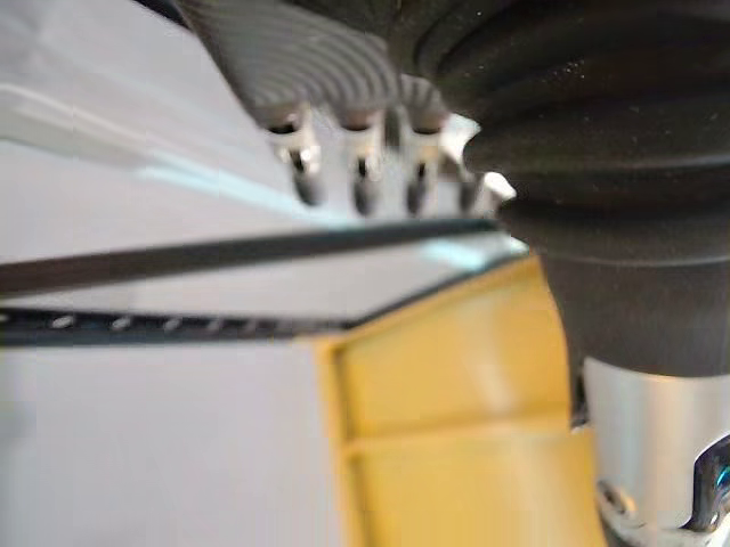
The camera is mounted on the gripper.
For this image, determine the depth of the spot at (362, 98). 3.4 inches
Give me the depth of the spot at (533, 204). 2.6 inches
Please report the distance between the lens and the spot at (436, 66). 2.5 inches
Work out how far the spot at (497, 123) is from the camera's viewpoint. 2.6 inches
